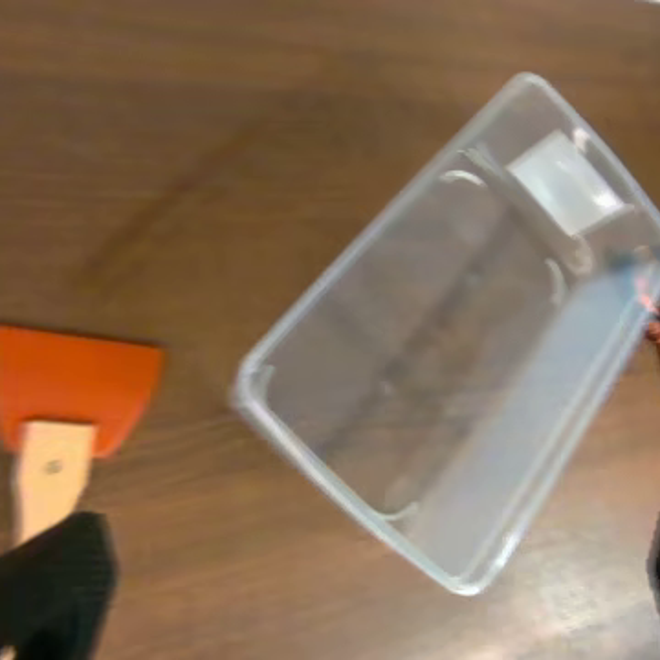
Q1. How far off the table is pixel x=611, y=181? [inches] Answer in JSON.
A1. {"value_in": 3.4}

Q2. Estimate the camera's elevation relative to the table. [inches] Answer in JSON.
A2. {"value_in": 15.7}

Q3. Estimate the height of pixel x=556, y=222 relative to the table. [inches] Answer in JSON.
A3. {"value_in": 0.7}

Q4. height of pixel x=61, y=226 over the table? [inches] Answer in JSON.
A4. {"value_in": 0.0}

